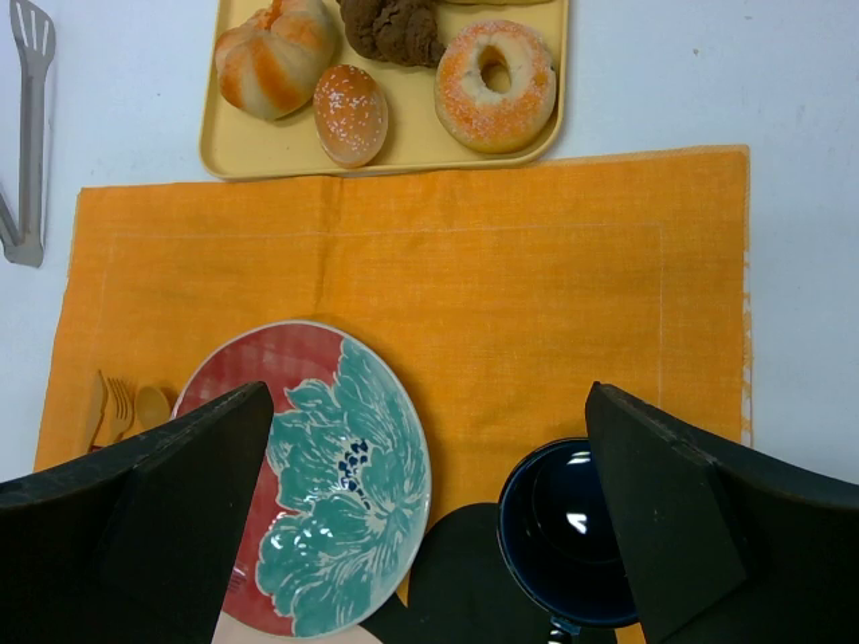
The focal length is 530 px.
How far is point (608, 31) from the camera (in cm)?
37.0
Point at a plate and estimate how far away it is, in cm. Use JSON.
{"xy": [336, 526], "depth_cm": 36.8}
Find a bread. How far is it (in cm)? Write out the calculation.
Position in the image: (273, 59)
Opposite edges: (223, 94), (333, 24)
Span in the image = √((333 - 223)² + (94 - 24)²) = 130 px
Actual span ≈ 10.5 cm
Distance from the camera = focal length · actual span / span in the image = 530 · 10.5 / 130 = 42.8 cm
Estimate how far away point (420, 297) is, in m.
0.379
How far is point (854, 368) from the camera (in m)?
0.297
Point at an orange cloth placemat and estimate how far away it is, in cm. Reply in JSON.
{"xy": [508, 289], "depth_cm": 36.2}
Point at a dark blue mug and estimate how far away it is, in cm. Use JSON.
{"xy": [556, 533], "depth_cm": 32.5}
